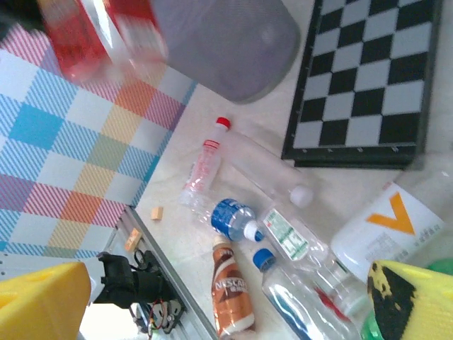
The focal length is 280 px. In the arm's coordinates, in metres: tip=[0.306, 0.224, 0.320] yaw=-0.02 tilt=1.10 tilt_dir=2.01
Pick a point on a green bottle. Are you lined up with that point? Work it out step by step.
Green bottle: at (370, 324)
Going straight down, the gripper lands at: (408, 297)
Error right in the image: about -0.038 m
Error up in the image: about -0.024 m
Image right, in the arm's axes = (cos(yaw), sin(yaw)) = (cos(-0.02), sin(-0.02)) = (1.000, -0.020)
Image up, in the arm's axes = (-sin(yaw), cos(yaw)) = (0.020, 1.000)
Move = error right * image right + error up * image up = -0.038 * (1.000, -0.020) + (-0.024) * (0.020, 1.000) = (-0.038, -0.023) m
Goal = tip + move = (0.306, 0.224) + (-0.038, -0.023) = (0.268, 0.201) m
Length of the move = sqrt((-0.038)^2 + (-0.023)^2) = 0.044 m
Lined up (within 0.02 m)? 0.044 >= 0.02, so no
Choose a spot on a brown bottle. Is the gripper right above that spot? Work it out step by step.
Brown bottle: at (233, 312)
Going straight down, the gripper lands at: (408, 297)
Error right in the image: about -0.220 m
Error up in the image: about -0.010 m
Image right, in the arm's axes = (cos(yaw), sin(yaw)) = (cos(-0.02), sin(-0.02)) = (1.000, -0.020)
Image up, in the arm's axes = (-sin(yaw), cos(yaw)) = (0.020, 1.000)
Move = error right * image right + error up * image up = -0.220 * (1.000, -0.020) + (-0.010) * (0.020, 1.000) = (-0.220, -0.006) m
Goal = tip + move = (0.306, 0.224) + (-0.220, -0.006) = (0.086, 0.218) m
Length of the move = sqrt((-0.220)^2 + (-0.006)^2) = 0.220 m
Lined up (within 0.02 m)? 0.220 >= 0.02, so no
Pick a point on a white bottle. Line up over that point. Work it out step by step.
White bottle: at (274, 176)
Going straight down, the gripper lands at: (408, 297)
Error right in the image: about -0.128 m
Error up in the image: about 0.169 m
Image right, in the arm's axes = (cos(yaw), sin(yaw)) = (cos(-0.02), sin(-0.02)) = (1.000, -0.020)
Image up, in the arm's axes = (-sin(yaw), cos(yaw)) = (0.020, 1.000)
Move = error right * image right + error up * image up = -0.128 * (1.000, -0.020) + 0.169 * (0.020, 1.000) = (-0.125, 0.172) m
Goal = tip + move = (0.306, 0.224) + (-0.125, 0.172) = (0.181, 0.396) m
Length of the move = sqrt((-0.125)^2 + 0.172^2) = 0.213 m
Lined up already (within 0.02 m)? 0.213 >= 0.02, so no
